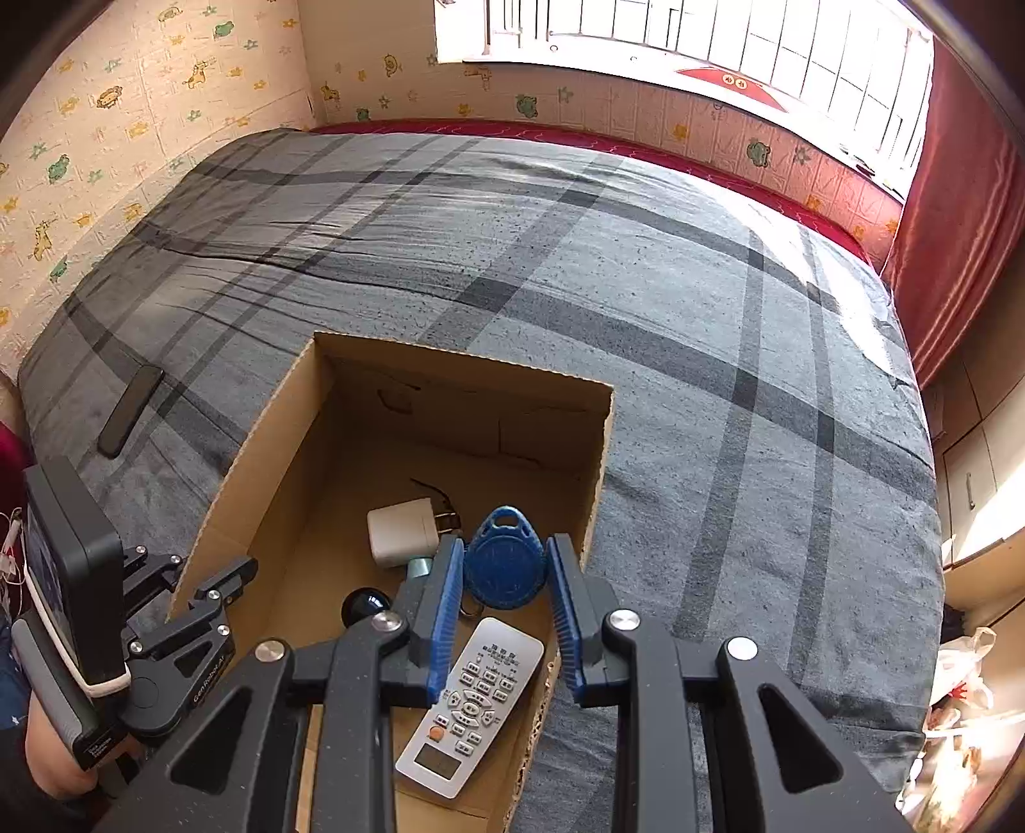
- How wide is the blue key fob near (507, 559) from the gripper's point of view, in inches?
- Close to 1.0 inches.
- Which of the remote near (500, 657) and the cardboard box near (360, 418) is at the greater distance from the camera?
- I'd go with the cardboard box.
- What is the distance between the camera and the grey plaid bedspread near (770, 493), in inches?
- Somewhere near 11.9 inches.
- What's the z-distance of the blue key fob near (507, 559) from the camera, in inches?
- About 4.6 inches from the camera.
